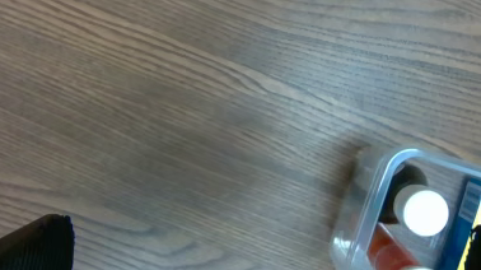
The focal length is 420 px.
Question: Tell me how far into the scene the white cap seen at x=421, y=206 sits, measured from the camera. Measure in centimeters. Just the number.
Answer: 26.1

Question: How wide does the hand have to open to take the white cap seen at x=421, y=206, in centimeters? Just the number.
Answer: 3.5

